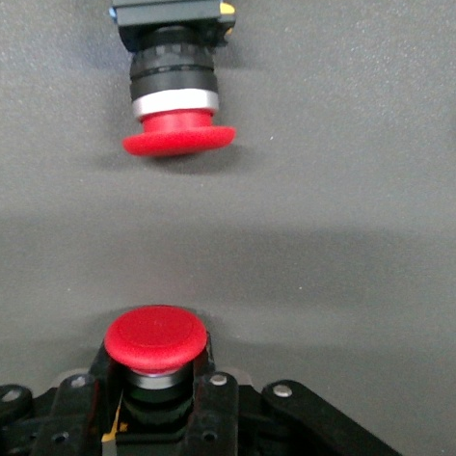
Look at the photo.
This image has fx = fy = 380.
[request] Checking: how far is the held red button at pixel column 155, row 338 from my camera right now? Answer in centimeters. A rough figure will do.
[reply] 14 cm, roughly.
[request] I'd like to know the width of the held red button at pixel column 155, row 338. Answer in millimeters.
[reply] roughly 39 mm
